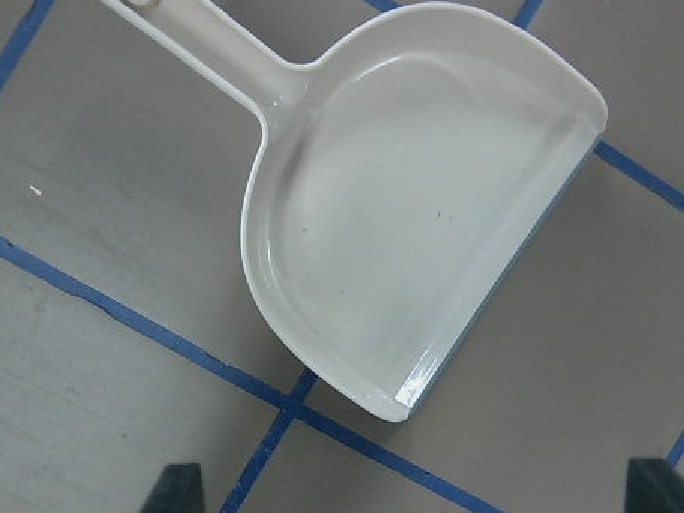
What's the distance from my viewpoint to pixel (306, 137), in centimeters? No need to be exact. The camera is 42 centimeters from pixel (306, 137).
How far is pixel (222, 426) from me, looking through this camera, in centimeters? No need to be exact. Around 43 centimeters.
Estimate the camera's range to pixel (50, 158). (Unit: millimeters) 411 millimeters or so.
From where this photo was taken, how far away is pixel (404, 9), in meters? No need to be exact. Close to 0.37 meters.
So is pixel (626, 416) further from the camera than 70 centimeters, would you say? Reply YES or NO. NO
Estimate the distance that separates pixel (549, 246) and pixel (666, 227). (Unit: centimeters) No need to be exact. 8 centimeters or so.
